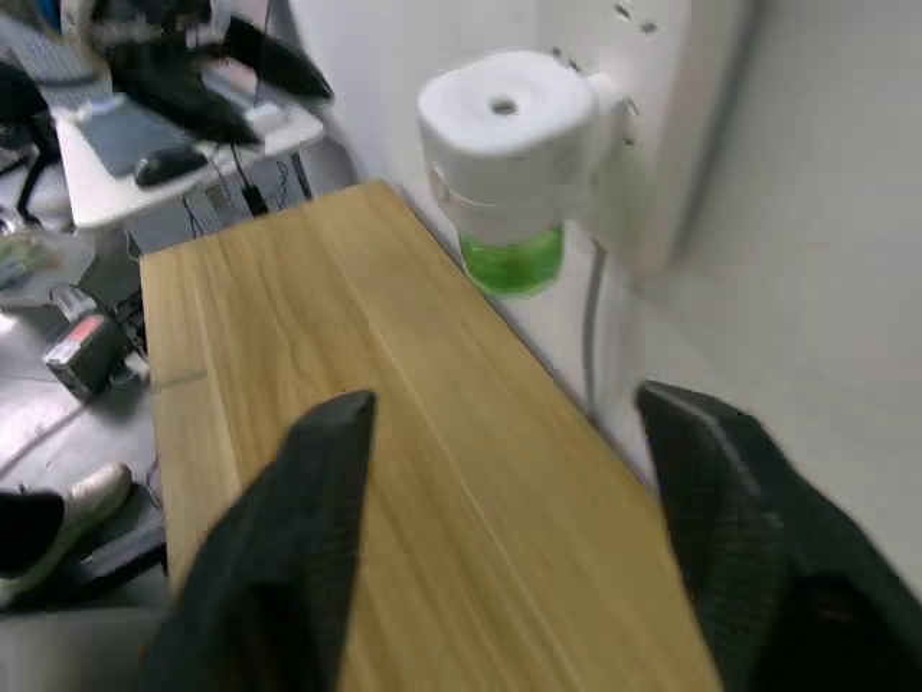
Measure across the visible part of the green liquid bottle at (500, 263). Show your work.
Actual size ≈ 3.8 cm
Endpoints: (467, 266), (562, 259)
Size in pixels = √((562 − 467)² + (266 − 259)²) = 95 px
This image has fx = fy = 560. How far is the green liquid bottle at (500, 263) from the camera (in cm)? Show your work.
Distance = focal length × actual size / size in pixels = 560 × 3.8 / 95 = 22.4 cm
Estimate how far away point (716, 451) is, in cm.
7.4
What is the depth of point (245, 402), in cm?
46.1
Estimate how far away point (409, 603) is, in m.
0.336
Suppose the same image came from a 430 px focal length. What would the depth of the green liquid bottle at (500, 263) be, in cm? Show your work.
Distance = focal length × actual size / size in pixels = 430 × 3.8 / 95 = 17.2 cm
